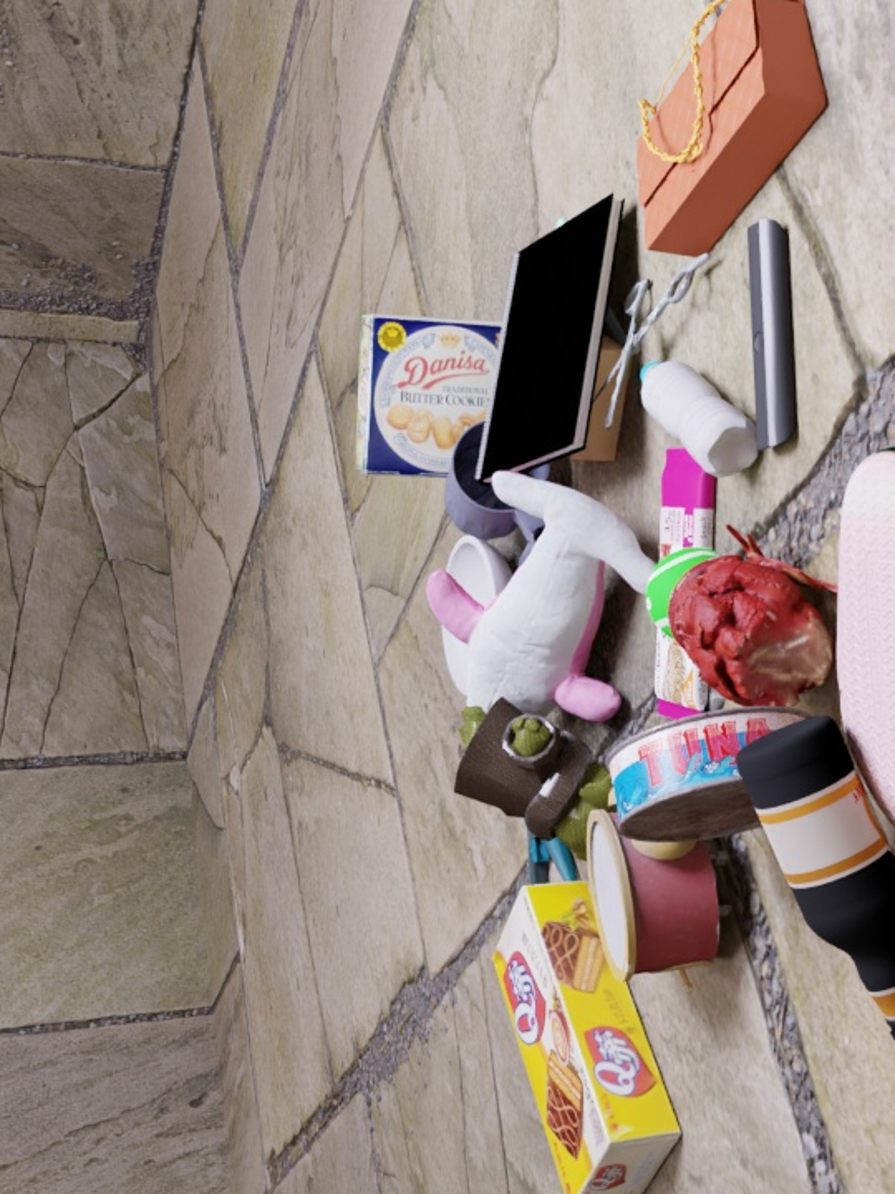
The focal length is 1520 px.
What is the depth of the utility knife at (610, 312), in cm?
123.5
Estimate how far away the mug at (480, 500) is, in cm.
132.1
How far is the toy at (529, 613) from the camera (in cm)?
122.5
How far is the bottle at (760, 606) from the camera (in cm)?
93.3
